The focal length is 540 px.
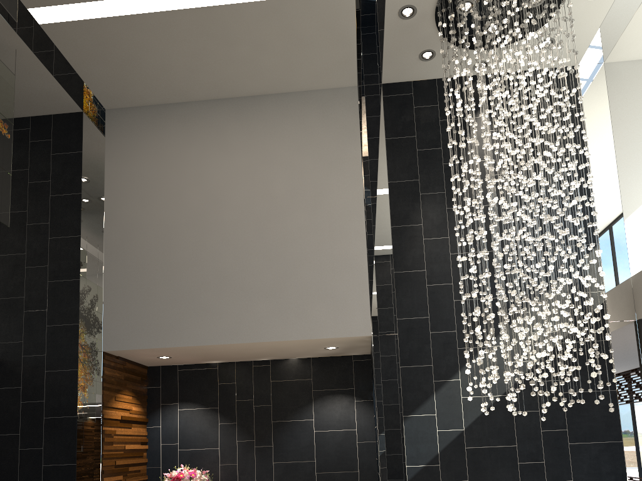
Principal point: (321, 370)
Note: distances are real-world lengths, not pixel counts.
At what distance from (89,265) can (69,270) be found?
26cm

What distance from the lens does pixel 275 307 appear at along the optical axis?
250 inches

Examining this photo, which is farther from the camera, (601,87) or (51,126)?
(51,126)

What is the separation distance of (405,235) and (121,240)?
3.45m

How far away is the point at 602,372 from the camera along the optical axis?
19.5 ft

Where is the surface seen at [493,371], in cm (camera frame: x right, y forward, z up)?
(147, 459, -1)

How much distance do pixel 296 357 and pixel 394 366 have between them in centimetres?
183

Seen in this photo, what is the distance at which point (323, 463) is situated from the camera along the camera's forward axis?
289 inches

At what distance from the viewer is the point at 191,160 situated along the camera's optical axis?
6.70m

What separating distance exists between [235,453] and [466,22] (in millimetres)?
5646

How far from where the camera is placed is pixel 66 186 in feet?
22.3

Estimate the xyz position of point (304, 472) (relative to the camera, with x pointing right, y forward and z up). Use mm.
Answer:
(-226, 7354, -1393)

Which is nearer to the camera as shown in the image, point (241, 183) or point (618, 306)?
point (618, 306)

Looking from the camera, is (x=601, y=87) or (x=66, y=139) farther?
(x=66, y=139)

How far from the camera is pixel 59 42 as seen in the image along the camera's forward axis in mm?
5746

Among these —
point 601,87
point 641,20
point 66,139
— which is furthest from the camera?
point 66,139

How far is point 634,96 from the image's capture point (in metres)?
6.35

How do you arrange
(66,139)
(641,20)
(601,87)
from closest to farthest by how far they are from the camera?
(641,20), (601,87), (66,139)

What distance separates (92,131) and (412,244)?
4.31 meters

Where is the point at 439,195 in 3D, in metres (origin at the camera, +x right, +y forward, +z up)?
(1.40, 6.38, 2.07)

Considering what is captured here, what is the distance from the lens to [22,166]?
6885mm

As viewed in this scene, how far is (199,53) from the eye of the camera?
5.99 meters

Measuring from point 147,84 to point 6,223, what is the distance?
243 cm
